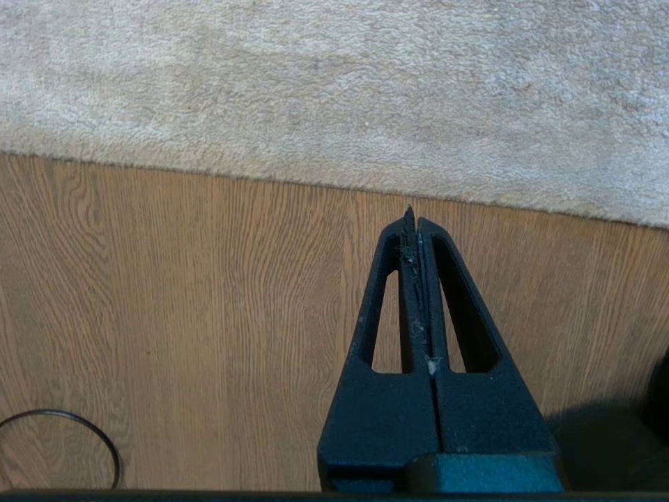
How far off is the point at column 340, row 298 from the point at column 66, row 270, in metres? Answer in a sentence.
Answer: The point at column 340, row 298 lies at a distance from the point at column 66, row 270 of about 0.31 metres.
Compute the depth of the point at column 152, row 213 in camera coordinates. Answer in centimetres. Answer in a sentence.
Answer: In camera coordinates, the point at column 152, row 213 has a depth of 50 centimetres.
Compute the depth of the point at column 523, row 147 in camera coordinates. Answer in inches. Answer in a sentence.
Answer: Along the camera's viewing axis, the point at column 523, row 147 is 16 inches out.
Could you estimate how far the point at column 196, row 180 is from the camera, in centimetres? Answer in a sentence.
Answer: From the lens, the point at column 196, row 180 is about 48 centimetres away.
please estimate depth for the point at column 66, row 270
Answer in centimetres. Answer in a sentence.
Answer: From where the picture was taken, the point at column 66, row 270 is about 54 centimetres away.
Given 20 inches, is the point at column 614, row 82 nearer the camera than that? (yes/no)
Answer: yes
